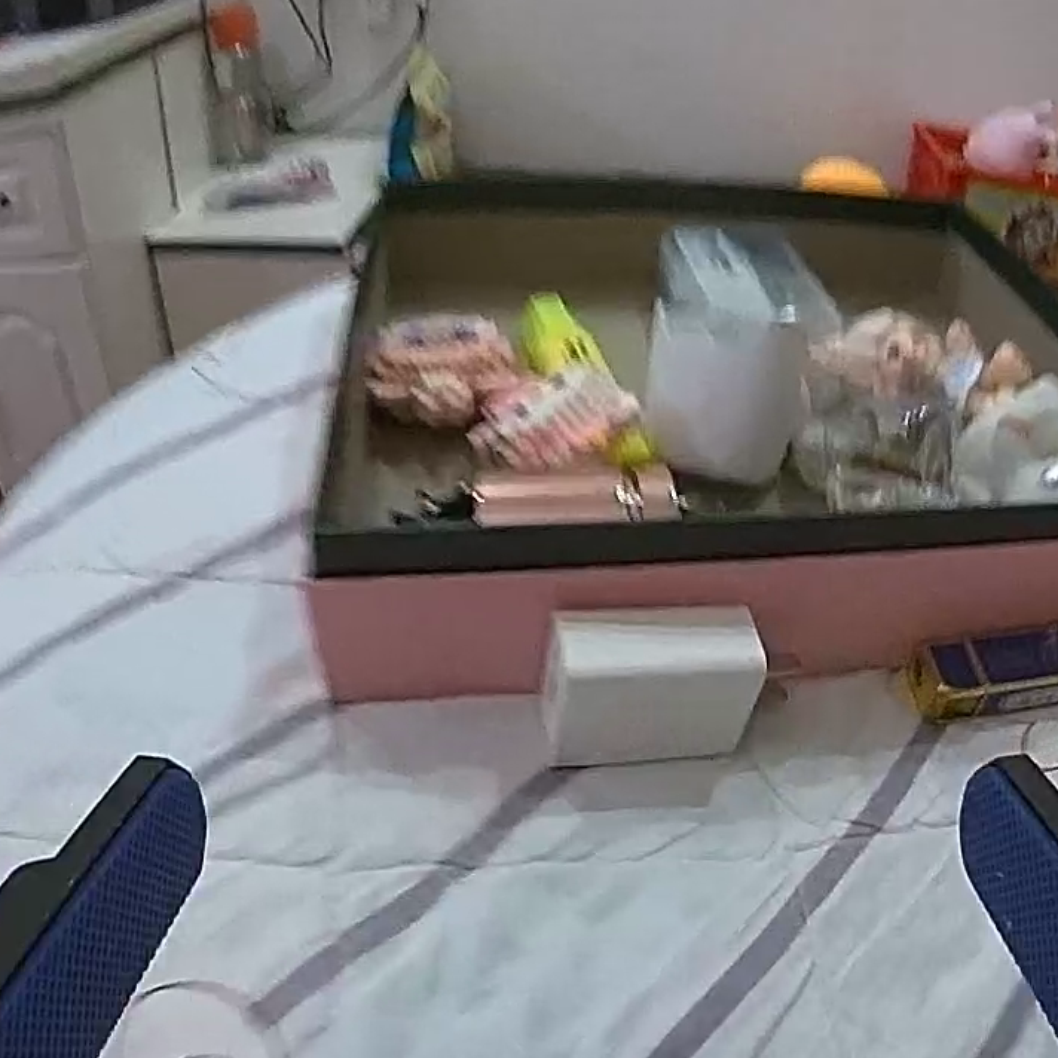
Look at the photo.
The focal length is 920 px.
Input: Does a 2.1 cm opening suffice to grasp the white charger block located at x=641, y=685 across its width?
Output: no
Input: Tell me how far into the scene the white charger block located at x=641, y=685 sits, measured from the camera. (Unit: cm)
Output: 20.8 cm
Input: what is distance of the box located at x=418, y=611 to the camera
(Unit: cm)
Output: 21.7 cm
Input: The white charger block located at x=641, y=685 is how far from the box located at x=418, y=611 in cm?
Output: 5.6 cm
